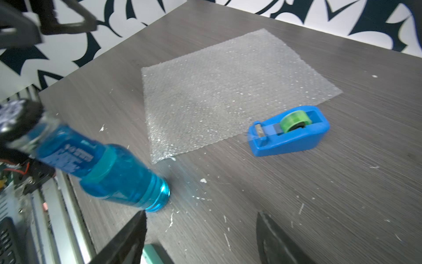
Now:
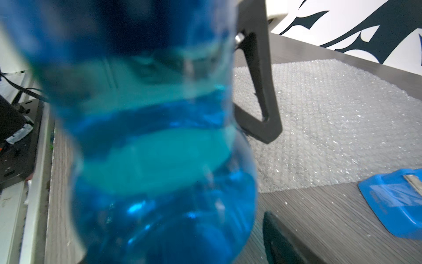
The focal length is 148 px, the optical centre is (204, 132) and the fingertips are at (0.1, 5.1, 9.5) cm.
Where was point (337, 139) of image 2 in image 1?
[242, 106]
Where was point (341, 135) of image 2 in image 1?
[245, 102]
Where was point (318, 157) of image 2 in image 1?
[227, 120]
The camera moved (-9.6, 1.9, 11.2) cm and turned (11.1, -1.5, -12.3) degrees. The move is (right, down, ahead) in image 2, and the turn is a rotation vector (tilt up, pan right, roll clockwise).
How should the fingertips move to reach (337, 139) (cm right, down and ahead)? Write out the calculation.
In image 1: (242, 106)
Lens distortion: small
With the camera's turn undone = (242, 106) rotated by (-11.1, 1.5, 12.3) degrees = (247, 144)
Disparity in x = 247 - 337 = -90 px
Pixels from centre = 247 - 204 = 43 px
Depth = (focal length * move right - pixels from centre * move ahead) / disparity = (148 * (-9.6) - 43 * 11.2) / (-90) = (-1420.8 - 481.6) / (-90) = -1902.4 / (-90) = 21.1 cm
Right of the camera ≈ 19.2 cm
Down from the camera ≈ 0.8 cm
From the fingertips = (right, down, depth) - fingertips = (19.2, 0.8, 21.1) - (0.1, 5.1, 9.5) = (19.1, -4.3, 11.6) cm
If I closed now, would that point be between the fingertips? no
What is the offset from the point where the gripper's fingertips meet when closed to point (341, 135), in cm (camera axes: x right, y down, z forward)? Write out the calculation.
In image 1: (245, 102)
Lens distortion: small
With the camera's turn undone = (245, 102) rotated by (-11.1, 1.5, 12.3) degrees = (251, 140)
Disparity in x = 251 - 341 = -90 px
Pixels from centre = 251 - 204 = 47 px
Depth = (focal length * move right - pixels from centre * move ahead) / disparity = (148 * (-9.6) - 47 * 11.2) / (-90) = (-1420.8 - 526.4) / (-90) = -1947.2 / (-90) = 21.6 cm
Right of the camera ≈ 20.2 cm
Down from the camera ≈ 0.4 cm
From the fingertips = (right, down, depth) - fingertips = (20.2, 0.4, 21.6) - (0.1, 5.1, 9.5) = (20.1, -4.7, 12.1) cm
If I closed now, would that point be between the fingertips? no
